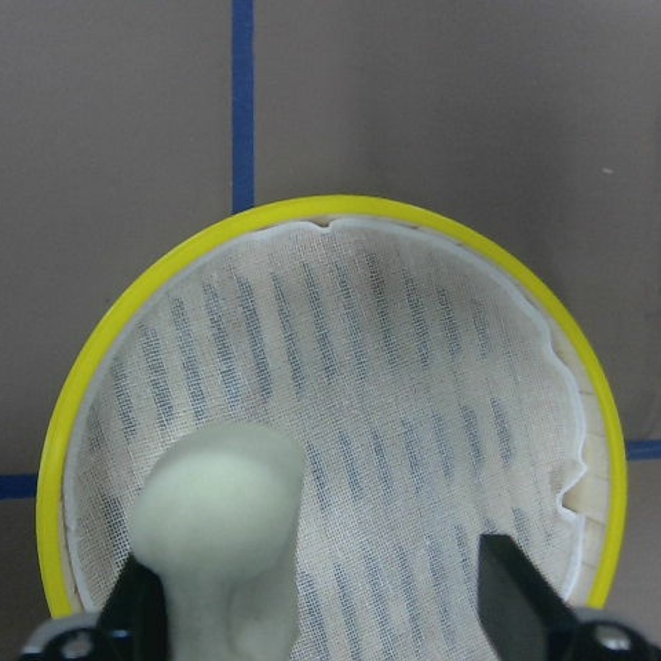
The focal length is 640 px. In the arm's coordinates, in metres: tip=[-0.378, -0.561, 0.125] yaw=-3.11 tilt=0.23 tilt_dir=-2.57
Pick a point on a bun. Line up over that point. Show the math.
Bun: pixel (223, 529)
Going straight down, the gripper lands at: (302, 539)
Offset right in the image ~ -0.024 m
Offset up in the image ~ 0.008 m
Image right, in the arm's axes = (cos(yaw), sin(yaw)) = (cos(-3.11), sin(-3.11)) = (-1.000, -0.032)
Image up, in the arm's axes = (-sin(yaw), cos(yaw)) = (0.032, -1.000)
Move = offset right * image right + offset up * image up = -0.024 * (-1.000, -0.032) + 0.008 * (0.032, -1.000) = (0.024, -0.007) m
Target = tip + move = (-0.378, -0.561) + (0.024, -0.007) = (-0.354, -0.568) m
Distance to move = sqrt(0.024**2 + (-0.007)**2) = 0.025 m
Lined up before the move (within 0.02 m)? 0.025 >= 0.02, so no
